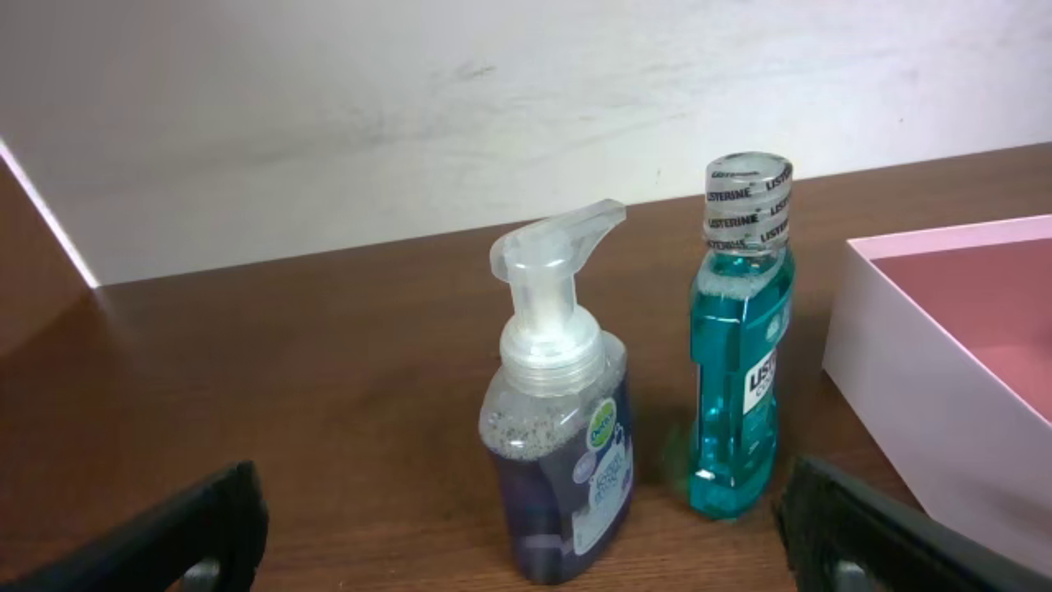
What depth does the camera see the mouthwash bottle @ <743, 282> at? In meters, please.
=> 0.205m.
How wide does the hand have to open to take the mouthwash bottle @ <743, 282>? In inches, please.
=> 1.4in.
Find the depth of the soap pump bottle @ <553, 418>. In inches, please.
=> 7.9in.
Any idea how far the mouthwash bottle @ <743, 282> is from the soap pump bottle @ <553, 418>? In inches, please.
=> 3.5in.
